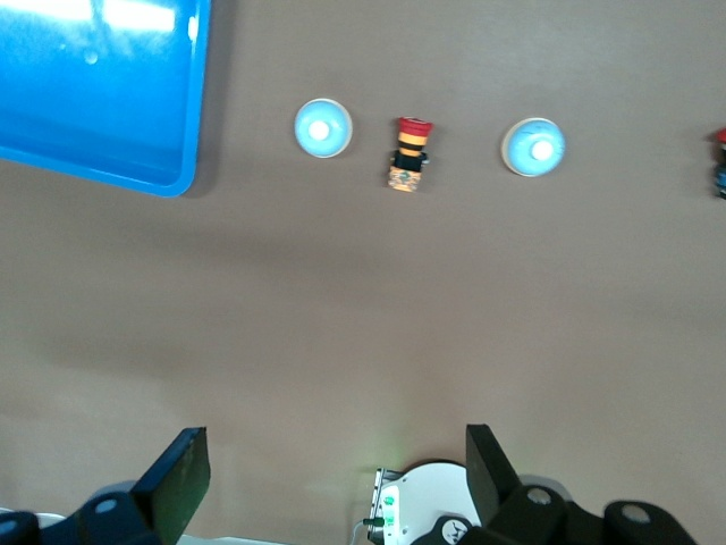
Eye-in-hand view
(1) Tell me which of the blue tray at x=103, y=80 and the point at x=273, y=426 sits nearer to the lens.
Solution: The blue tray at x=103, y=80
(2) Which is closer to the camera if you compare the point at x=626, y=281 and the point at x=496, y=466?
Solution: The point at x=496, y=466
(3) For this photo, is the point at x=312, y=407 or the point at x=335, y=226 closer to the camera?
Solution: The point at x=335, y=226
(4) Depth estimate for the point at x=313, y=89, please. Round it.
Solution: Approximately 49 centimetres
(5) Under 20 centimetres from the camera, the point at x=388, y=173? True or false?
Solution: False
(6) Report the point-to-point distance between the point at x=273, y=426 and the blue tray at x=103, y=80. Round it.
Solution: Approximately 51 centimetres
